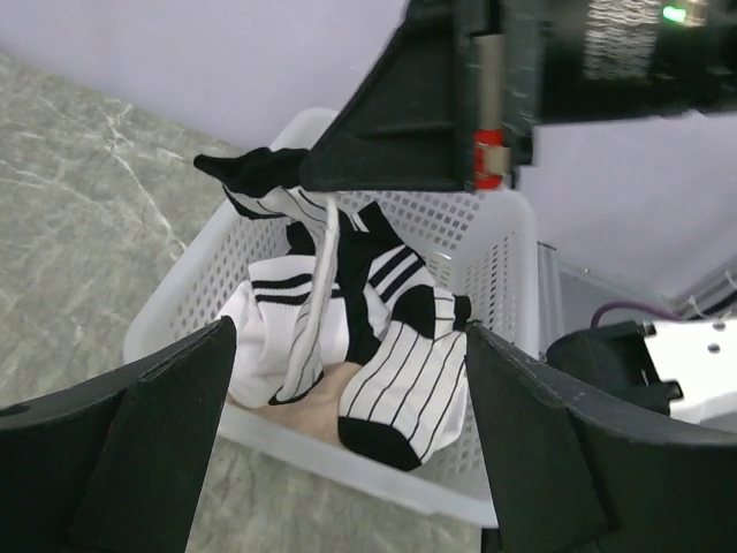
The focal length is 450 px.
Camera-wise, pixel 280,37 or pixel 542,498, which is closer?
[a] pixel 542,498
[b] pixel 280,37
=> a
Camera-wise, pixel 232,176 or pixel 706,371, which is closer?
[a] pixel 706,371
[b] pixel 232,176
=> b
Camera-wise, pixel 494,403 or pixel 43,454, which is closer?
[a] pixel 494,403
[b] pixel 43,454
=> b
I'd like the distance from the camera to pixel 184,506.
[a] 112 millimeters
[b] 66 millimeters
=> a
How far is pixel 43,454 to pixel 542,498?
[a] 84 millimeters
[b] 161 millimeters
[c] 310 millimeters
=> a
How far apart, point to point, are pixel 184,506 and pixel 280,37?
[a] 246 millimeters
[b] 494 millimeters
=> b
